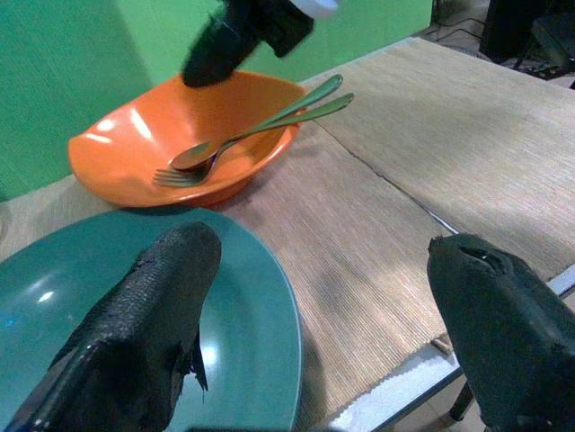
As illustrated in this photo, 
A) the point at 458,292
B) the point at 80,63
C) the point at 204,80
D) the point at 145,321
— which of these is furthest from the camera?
the point at 80,63

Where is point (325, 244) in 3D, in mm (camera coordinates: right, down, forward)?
(26, 19, 255)

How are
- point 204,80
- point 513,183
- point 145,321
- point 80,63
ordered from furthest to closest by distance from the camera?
point 80,63, point 513,183, point 204,80, point 145,321

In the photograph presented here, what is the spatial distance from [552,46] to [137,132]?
1119 mm

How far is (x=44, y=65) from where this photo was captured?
0.308 meters

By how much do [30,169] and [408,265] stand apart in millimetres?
350

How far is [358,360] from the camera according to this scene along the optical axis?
0.652 ft

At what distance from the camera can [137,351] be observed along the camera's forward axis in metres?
0.061

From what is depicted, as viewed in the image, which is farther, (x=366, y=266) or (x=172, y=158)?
(x=172, y=158)

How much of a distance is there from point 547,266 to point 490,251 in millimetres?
177

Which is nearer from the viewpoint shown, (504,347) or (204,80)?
(504,347)

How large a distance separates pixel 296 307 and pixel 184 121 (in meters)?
0.238

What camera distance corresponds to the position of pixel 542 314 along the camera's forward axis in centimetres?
6.3

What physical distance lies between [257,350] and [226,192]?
12.0 centimetres

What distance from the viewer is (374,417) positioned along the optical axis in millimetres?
182

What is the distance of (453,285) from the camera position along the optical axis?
87 mm

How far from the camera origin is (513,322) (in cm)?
6.6

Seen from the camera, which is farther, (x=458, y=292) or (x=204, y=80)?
(x=204, y=80)

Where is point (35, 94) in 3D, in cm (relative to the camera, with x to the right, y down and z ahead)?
(-21.9, -10.7, 31.6)

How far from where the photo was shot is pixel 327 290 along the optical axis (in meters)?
0.230

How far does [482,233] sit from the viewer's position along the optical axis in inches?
9.46

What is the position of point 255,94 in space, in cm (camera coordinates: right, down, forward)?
(-3.0, -11.2, 33.3)

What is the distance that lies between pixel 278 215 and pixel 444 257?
19.6 centimetres
